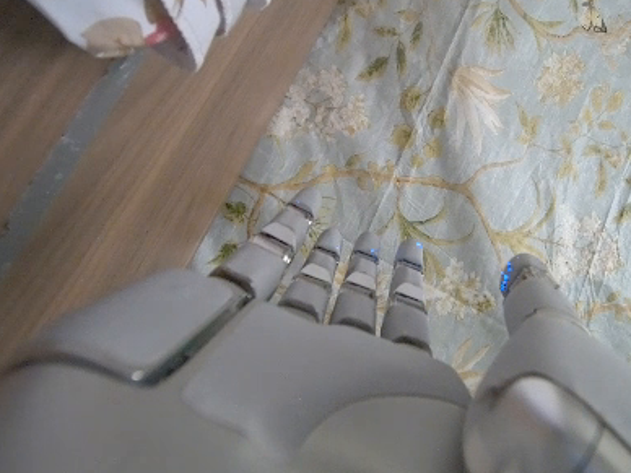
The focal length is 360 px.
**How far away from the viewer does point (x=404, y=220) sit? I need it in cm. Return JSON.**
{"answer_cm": 47.6}

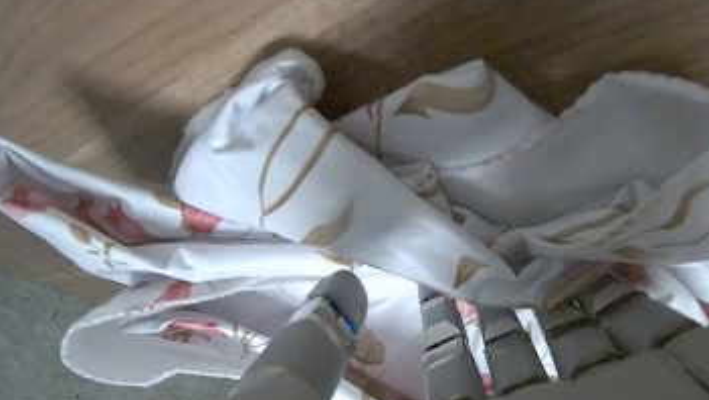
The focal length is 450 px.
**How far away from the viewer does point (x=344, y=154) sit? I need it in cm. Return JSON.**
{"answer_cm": 11.8}

